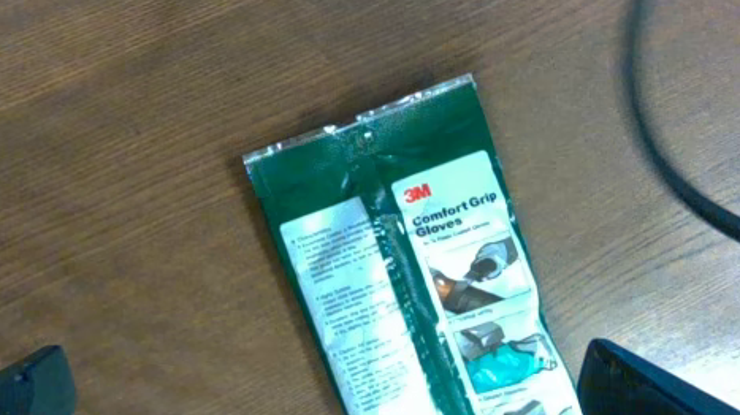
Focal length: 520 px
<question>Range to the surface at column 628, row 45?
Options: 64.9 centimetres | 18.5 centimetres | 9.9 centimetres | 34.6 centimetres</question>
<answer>34.6 centimetres</answer>
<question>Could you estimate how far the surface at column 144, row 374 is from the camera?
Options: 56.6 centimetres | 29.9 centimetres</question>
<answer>29.9 centimetres</answer>
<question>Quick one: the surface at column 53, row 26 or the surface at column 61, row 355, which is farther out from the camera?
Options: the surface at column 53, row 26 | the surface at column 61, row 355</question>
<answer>the surface at column 53, row 26</answer>
